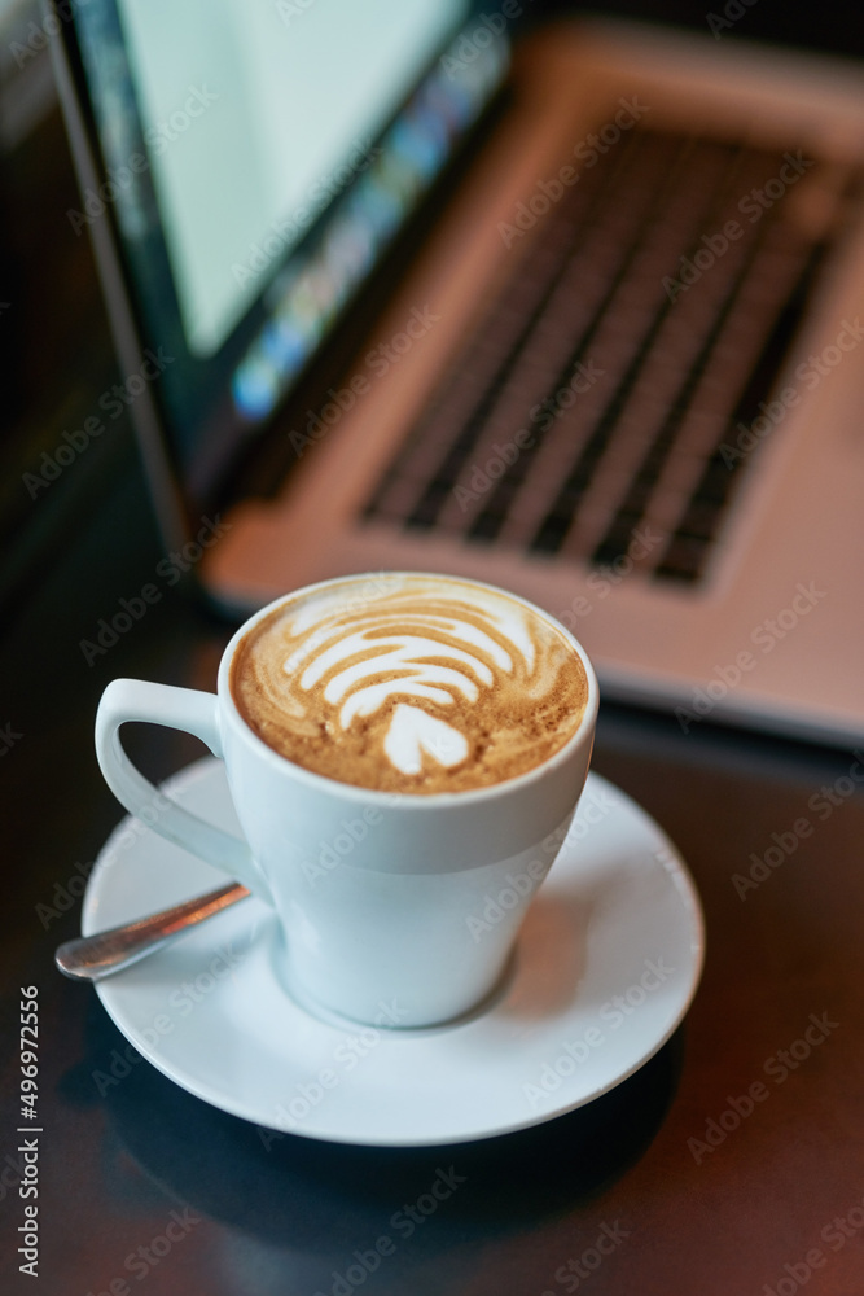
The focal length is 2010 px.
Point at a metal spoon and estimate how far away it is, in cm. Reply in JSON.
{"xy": [140, 935], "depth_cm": 47.9}
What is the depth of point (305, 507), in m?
0.641
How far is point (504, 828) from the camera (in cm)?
43.5
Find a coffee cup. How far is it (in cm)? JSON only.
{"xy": [407, 791], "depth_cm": 43.0}
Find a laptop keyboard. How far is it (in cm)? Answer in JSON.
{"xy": [625, 362], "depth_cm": 71.8}
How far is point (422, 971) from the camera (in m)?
0.465
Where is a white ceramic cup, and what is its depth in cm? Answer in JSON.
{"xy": [364, 853], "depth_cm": 43.3}
